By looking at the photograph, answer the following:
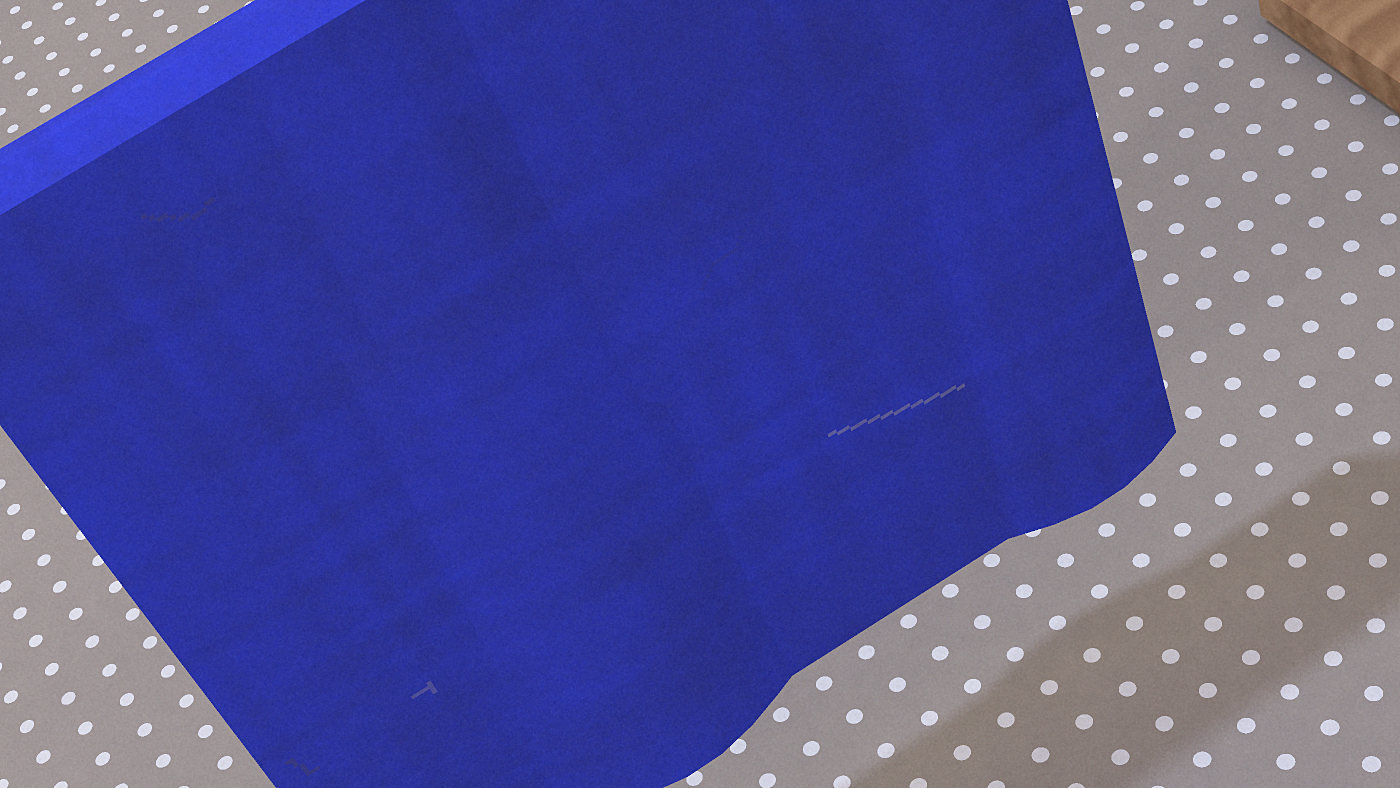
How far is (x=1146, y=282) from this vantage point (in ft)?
1.380

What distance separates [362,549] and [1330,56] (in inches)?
9.00

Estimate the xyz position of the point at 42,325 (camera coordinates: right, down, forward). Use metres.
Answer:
(-0.070, -0.007, 0.255)

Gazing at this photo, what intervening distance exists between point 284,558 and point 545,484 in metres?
0.034

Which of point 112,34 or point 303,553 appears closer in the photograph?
point 303,553

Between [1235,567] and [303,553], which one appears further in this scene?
[1235,567]

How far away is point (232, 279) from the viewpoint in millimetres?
263

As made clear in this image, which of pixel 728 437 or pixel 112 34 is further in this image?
pixel 112 34

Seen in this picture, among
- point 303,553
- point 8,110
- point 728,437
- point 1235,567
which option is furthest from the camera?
point 8,110

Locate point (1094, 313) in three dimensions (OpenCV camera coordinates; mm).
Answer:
(55, -11, 329)

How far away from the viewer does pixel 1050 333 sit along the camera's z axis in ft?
1.073

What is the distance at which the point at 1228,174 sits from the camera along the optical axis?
1.417 ft

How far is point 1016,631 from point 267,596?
0.450 ft

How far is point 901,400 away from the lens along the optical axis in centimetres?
32.4

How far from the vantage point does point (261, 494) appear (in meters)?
0.282

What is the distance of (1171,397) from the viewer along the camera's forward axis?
402 millimetres

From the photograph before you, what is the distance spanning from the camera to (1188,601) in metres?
0.375

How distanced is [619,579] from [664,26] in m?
0.078

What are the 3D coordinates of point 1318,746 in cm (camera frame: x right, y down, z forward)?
(9.1, 5.2, 35.2)

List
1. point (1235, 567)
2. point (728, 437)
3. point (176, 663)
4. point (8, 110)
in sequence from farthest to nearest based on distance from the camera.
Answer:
point (8, 110) → point (176, 663) → point (1235, 567) → point (728, 437)

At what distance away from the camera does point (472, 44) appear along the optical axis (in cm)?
26.2

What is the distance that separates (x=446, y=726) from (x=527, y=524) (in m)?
0.035

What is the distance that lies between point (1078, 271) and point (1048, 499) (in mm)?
39
